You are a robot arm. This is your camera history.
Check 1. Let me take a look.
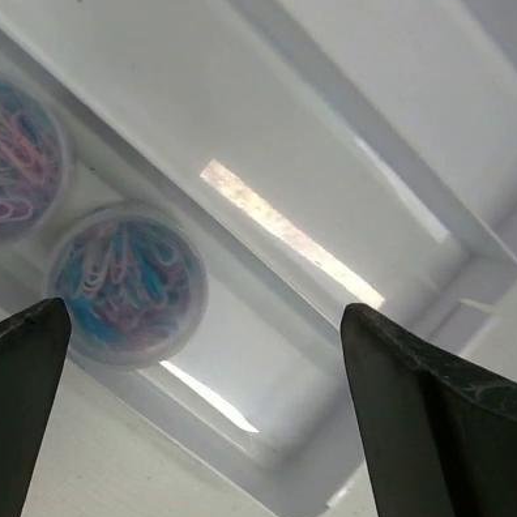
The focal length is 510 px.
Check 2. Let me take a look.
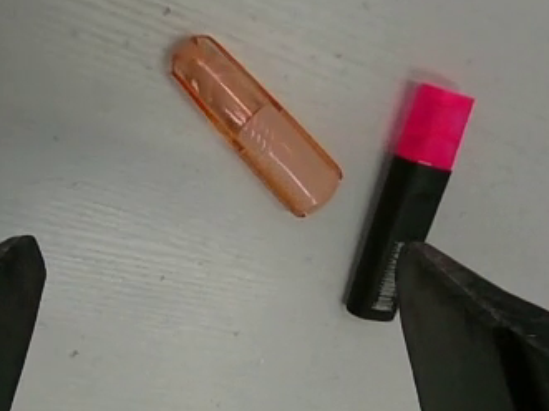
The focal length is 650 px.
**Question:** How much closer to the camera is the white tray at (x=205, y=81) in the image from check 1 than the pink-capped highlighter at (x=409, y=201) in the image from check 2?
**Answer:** 4.6 cm.

